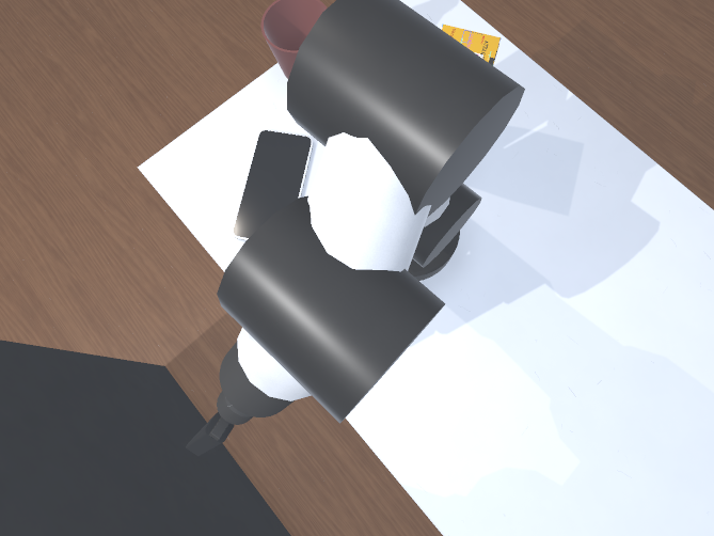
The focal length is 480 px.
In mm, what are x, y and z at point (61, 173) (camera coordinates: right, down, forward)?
(-920, -293, 1464)

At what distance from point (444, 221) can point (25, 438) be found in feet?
1.938

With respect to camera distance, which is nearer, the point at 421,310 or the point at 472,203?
the point at 421,310

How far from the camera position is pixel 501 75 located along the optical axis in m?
0.236

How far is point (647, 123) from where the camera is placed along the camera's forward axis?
4.805 ft

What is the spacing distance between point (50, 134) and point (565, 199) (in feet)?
5.154

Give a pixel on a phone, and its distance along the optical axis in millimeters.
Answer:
[272,178], 604 millimeters

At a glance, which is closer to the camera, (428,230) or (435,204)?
(435,204)

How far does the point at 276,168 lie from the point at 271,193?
0.036 m

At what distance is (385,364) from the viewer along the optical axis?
0.230 m

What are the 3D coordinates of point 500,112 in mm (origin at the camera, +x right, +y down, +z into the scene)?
(73, -80, 244)

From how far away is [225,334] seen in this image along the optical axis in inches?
52.00

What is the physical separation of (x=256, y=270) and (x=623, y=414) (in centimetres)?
47.3

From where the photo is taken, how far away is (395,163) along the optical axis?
24.0 centimetres

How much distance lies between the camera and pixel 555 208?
0.594 meters

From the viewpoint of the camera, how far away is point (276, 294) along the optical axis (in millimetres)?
245

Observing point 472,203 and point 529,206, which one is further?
point 529,206

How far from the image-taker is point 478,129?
0.232 metres
